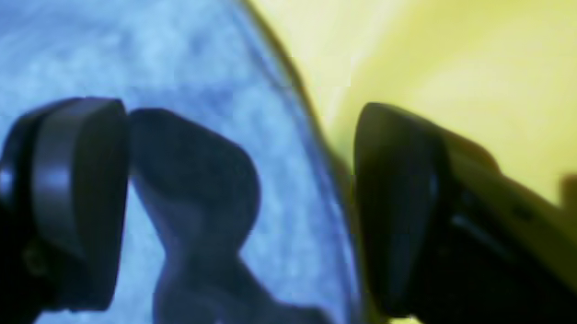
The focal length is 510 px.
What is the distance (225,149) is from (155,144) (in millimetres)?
18

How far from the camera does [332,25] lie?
13.6 centimetres

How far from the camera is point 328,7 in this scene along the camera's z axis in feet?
0.447

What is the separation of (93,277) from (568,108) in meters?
0.106

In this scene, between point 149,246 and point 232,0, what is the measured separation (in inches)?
2.82

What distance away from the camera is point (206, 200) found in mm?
122

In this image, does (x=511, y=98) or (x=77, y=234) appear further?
(x=511, y=98)

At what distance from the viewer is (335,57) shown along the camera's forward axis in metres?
0.135

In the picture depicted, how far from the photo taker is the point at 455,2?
0.127m

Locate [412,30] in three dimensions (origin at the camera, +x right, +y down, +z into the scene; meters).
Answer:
(0.030, -0.033, 0.130)

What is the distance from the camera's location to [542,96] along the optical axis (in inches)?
4.72

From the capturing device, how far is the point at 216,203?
0.400 feet

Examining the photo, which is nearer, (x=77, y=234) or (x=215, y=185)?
(x=77, y=234)

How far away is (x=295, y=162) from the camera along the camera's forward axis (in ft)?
0.428

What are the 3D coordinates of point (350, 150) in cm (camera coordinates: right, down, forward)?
(1.5, -0.3, 13.1)

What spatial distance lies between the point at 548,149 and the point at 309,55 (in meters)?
0.061

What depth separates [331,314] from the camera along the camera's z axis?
0.408 ft

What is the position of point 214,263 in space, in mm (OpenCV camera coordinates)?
(-19, 25, 124)
